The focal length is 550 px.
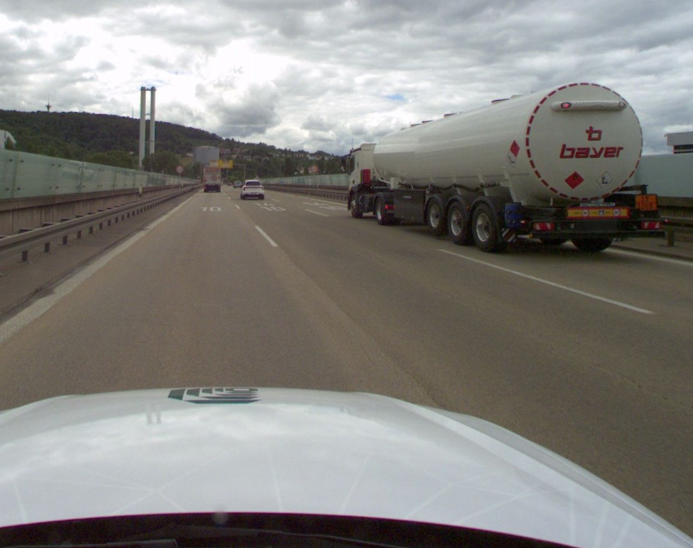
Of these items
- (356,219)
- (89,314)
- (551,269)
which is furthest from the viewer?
(356,219)

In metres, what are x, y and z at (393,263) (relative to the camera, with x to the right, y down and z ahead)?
(0.75, -0.22, 10.80)

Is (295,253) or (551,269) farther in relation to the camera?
(295,253)

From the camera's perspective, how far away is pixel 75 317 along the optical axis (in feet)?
19.2

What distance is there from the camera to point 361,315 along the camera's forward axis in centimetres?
656

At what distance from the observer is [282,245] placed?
43.3 ft

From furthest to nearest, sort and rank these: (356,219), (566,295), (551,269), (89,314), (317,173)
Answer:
(317,173) → (356,219) → (551,269) → (566,295) → (89,314)

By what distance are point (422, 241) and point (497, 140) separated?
331 cm

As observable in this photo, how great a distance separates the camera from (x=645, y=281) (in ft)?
31.6

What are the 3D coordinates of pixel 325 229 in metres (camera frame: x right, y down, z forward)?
(-0.79, -1.41, 18.08)

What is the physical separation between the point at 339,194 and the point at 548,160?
3202 cm

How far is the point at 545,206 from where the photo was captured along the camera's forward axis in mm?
11761

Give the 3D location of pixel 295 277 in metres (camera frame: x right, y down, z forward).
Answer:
(-0.85, 0.07, 8.87)

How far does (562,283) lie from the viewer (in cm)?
921

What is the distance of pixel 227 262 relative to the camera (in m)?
10.3

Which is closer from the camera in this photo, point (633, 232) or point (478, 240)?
point (633, 232)

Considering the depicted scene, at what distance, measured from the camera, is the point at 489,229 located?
12677 millimetres

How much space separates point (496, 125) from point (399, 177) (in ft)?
18.4

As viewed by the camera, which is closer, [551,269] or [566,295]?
[566,295]

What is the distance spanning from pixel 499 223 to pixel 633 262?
7.44 ft

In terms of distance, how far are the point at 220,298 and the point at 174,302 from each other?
631mm

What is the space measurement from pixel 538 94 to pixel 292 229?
8549 millimetres

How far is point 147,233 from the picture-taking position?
1559 cm
